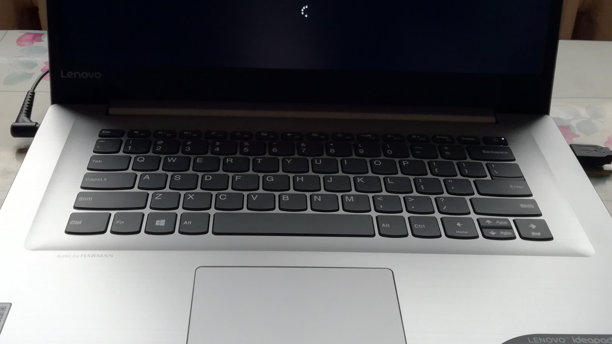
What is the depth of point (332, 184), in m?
0.47
